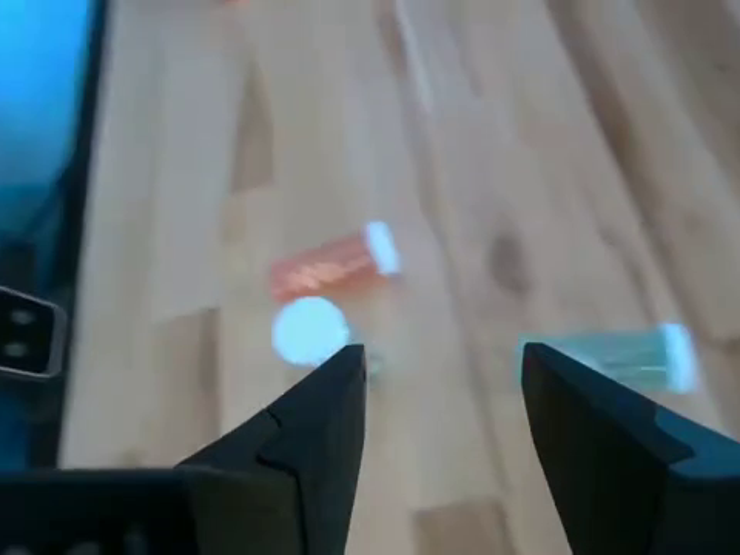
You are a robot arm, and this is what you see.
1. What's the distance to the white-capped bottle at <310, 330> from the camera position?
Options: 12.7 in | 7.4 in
7.4 in
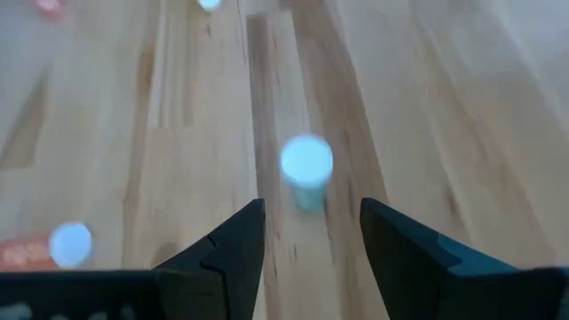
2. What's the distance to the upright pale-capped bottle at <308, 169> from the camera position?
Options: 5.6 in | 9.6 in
5.6 in
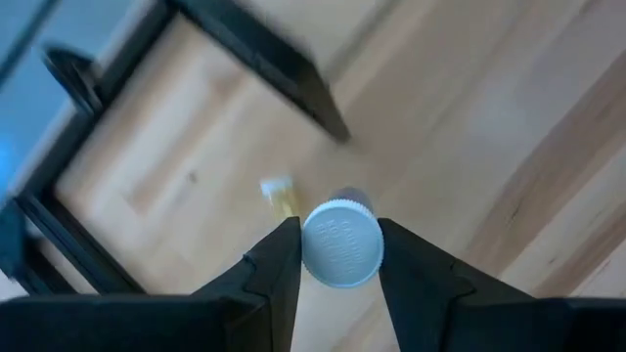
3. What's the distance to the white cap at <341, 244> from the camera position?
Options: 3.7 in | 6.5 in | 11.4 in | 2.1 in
3.7 in
